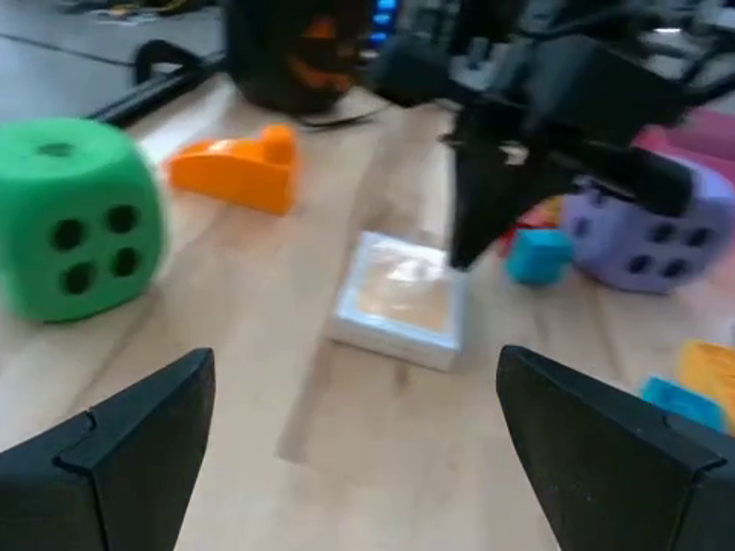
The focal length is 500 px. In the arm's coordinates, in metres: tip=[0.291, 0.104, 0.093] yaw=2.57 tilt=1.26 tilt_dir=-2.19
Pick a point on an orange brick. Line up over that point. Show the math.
Orange brick: at (236, 166)
Spot straight below the gripper: below the image
Offset right in the image ~ -0.058 m
Offset up in the image ~ 0.248 m
Image right, in the arm's axes = (cos(yaw), sin(yaw)) = (cos(2.57), sin(2.57)) = (-0.841, 0.541)
Image up, in the arm's axes = (-sin(yaw), cos(yaw)) = (-0.541, -0.841)
Move = offset right * image right + offset up * image up = -0.058 * (-0.841, 0.541) + 0.248 * (-0.541, -0.841) = (-0.085, -0.240) m
Goal = tip + move = (0.291, 0.104) + (-0.085, -0.240) = (0.206, -0.136) m
Length of the move = sqrt((-0.085)**2 + (-0.240)**2) = 0.255 m
Lined up before moving (within 0.02 m)? 0.255 >= 0.02, so no
